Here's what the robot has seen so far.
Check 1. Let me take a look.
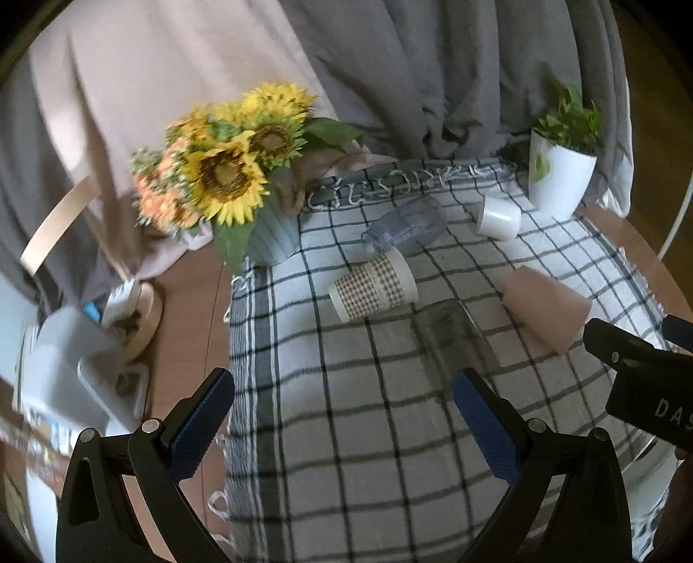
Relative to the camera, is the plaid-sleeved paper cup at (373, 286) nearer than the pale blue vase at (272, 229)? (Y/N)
Y
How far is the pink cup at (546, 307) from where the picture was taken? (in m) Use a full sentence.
The estimated depth of the pink cup at (546, 307) from the camera is 0.23 m.
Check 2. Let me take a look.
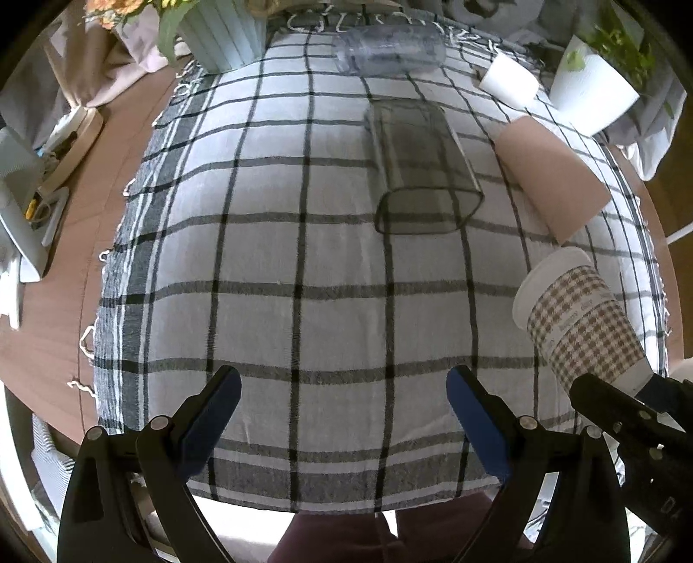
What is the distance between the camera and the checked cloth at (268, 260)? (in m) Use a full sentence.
The distance from the camera to the checked cloth at (268, 260) comes out to 0.18 m.
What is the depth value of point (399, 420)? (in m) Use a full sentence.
In this image, the depth of point (399, 420) is roughly 0.15 m.
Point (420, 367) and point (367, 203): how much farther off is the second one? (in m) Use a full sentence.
Point (367, 203) is more remote from the camera than point (420, 367) by 0.03 m.
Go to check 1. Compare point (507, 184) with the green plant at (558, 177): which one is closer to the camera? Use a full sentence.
Checking point (507, 184) against the green plant at (558, 177), the one with less depth is the green plant at (558, 177).
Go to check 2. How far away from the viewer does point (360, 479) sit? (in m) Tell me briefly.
The depth at point (360, 479) is 0.14 m.
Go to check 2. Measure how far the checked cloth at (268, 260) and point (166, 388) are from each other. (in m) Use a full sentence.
The estimated distance from point (166, 388) to the checked cloth at (268, 260) is 0.12 m.
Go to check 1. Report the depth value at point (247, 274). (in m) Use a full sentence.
From where the picture was taken, point (247, 274) is about 0.43 m away.
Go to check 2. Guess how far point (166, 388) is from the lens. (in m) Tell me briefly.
The depth of point (166, 388) is 0.15 m.
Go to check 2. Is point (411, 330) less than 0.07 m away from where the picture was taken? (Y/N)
N
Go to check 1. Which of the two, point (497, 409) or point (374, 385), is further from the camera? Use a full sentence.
Of point (497, 409) and point (374, 385), the one with the larger depth is point (374, 385).
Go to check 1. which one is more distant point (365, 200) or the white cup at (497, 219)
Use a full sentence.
Comparing how far point (365, 200) and the white cup at (497, 219) are from the camera, the farther is point (365, 200).
